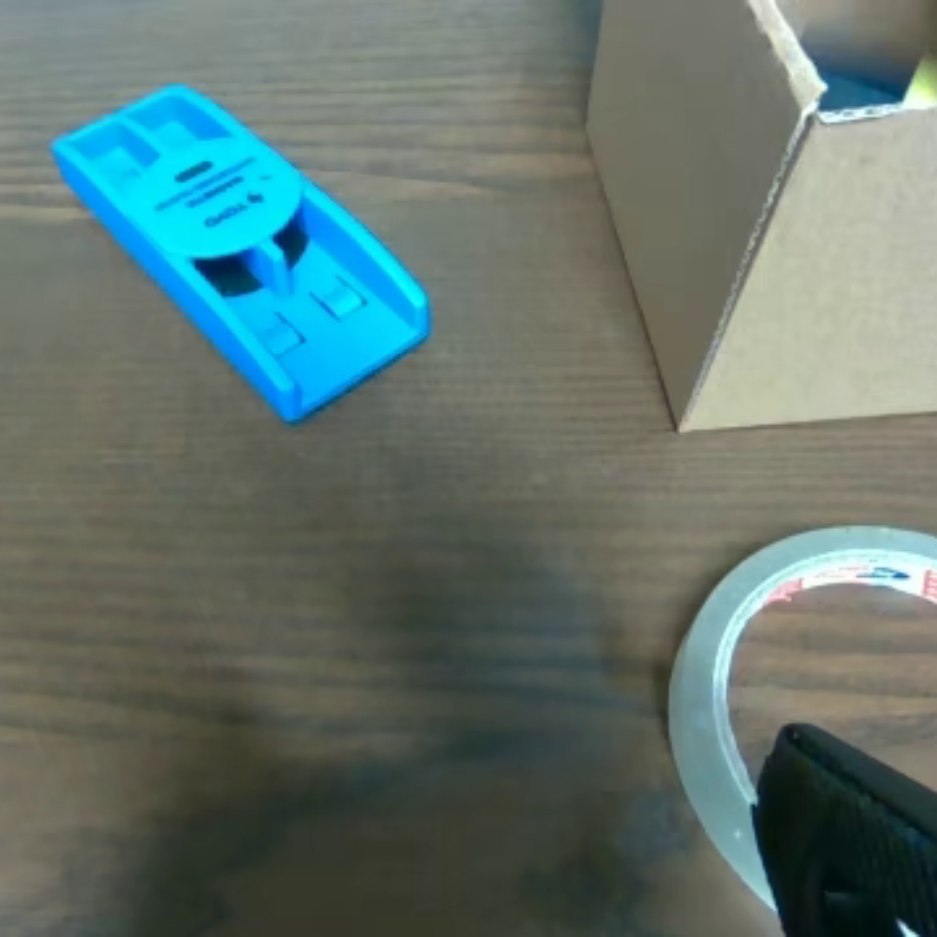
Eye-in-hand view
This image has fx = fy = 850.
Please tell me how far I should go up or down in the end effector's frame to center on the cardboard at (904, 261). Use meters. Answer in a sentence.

The TCP, moving up or down in the gripper's frame to center on the cardboard at (904, 261), needs to go 0.034 m up.

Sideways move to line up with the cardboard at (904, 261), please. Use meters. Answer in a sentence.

The lateral offset of the cardboard at (904, 261) from the gripper fingertips is 0.116 m to the right.

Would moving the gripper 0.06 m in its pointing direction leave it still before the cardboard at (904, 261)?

yes

